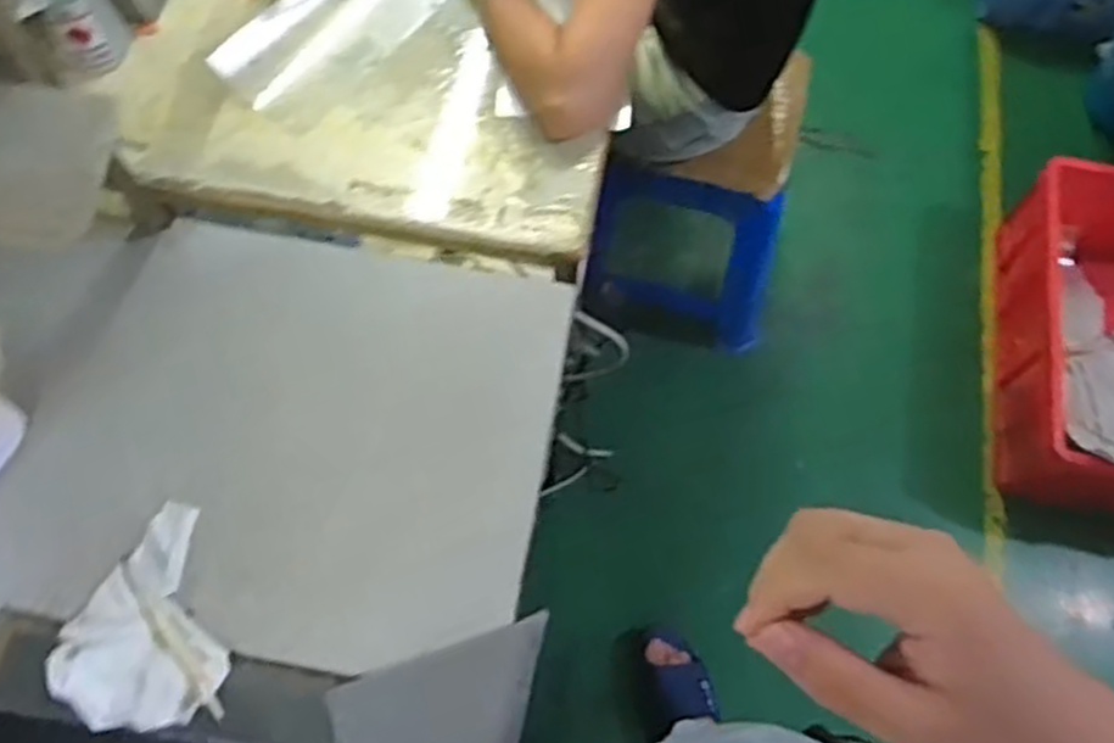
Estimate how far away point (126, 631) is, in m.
0.670
